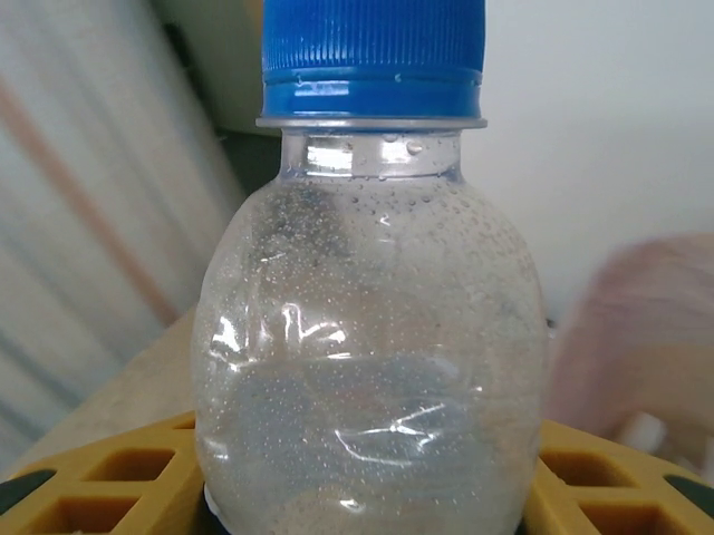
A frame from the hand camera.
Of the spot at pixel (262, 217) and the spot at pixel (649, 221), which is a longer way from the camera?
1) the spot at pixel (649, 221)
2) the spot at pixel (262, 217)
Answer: 1
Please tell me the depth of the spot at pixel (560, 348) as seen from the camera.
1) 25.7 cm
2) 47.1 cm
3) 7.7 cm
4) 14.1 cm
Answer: 1
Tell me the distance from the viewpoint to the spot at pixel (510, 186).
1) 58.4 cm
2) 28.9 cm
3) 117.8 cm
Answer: 1
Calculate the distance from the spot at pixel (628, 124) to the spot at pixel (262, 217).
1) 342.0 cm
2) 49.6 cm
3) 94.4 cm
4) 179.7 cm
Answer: 2
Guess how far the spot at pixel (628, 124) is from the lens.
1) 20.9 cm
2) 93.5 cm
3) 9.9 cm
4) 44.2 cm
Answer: 4
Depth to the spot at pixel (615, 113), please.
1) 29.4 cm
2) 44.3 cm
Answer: 2
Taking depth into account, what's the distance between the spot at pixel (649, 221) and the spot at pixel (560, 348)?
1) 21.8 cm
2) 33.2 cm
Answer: 2
